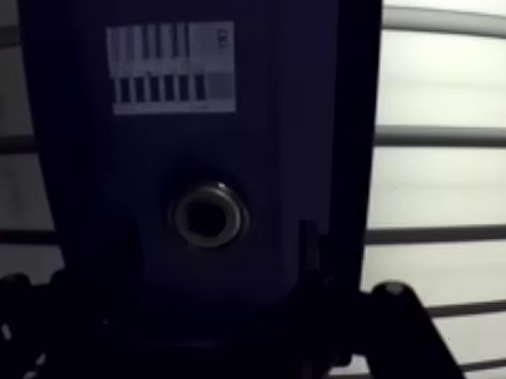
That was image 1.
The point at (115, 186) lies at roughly 20.4 cm from the camera.
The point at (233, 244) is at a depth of 21.2 cm.
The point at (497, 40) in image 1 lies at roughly 17.4 cm from the camera.
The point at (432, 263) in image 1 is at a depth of 22.5 cm.
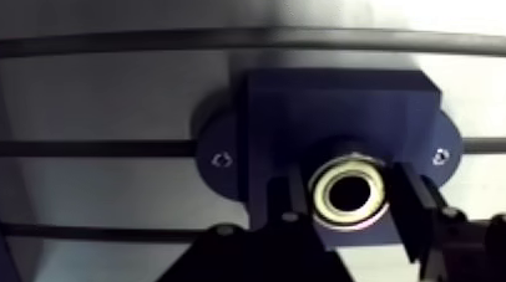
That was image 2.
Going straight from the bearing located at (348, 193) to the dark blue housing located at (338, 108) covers 3.2 cm.
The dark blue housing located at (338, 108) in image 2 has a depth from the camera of 17.6 cm.
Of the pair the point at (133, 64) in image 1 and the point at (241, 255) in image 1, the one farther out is the point at (241, 255) in image 1.
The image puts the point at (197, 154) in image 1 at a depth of 19.6 cm.
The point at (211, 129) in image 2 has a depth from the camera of 19.8 cm.
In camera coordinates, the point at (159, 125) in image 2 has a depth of 20.5 cm.
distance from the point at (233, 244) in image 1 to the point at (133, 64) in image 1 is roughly 8.9 cm
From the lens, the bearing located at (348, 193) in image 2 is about 17.9 cm away.
